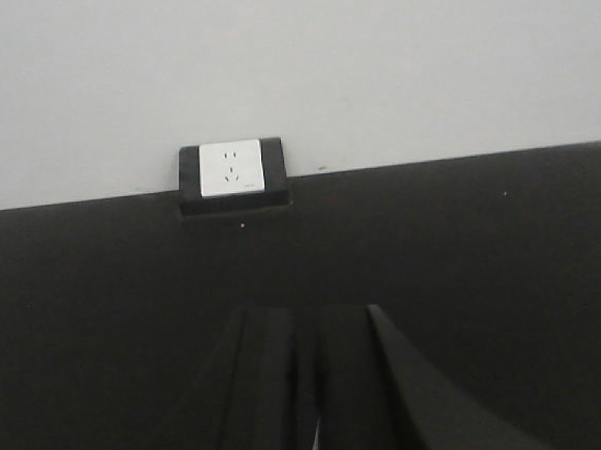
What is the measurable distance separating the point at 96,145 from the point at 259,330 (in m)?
0.696

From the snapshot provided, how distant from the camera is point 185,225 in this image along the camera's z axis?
26.65 inches

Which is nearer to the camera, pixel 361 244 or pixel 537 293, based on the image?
pixel 537 293

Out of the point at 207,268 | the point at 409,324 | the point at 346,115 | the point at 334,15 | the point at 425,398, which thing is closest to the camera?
the point at 425,398

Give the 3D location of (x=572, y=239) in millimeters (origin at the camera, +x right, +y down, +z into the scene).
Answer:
(305, 16, 584)

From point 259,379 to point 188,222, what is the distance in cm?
61.0

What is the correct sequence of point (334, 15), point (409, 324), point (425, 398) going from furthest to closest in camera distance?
point (334, 15), point (409, 324), point (425, 398)

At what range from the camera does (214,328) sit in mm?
503

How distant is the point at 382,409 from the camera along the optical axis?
0.282 feet

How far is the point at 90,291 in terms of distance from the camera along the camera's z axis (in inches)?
22.44

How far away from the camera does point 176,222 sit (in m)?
0.684

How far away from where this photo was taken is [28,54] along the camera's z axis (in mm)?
660

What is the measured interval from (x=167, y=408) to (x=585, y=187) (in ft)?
1.911

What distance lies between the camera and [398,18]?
67.9cm

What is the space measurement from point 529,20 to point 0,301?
0.742 meters

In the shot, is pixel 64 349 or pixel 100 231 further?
pixel 100 231

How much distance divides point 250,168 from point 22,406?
38.8cm

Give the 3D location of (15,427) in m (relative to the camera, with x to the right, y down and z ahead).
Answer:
(-0.228, 0.162, 0.423)

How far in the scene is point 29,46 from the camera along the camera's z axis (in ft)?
2.151

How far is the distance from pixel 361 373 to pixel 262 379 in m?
0.018

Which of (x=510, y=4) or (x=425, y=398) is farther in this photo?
(x=510, y=4)

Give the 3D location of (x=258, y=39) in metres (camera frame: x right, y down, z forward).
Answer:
(-0.055, -0.246, 0.676)

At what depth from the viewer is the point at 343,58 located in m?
0.699
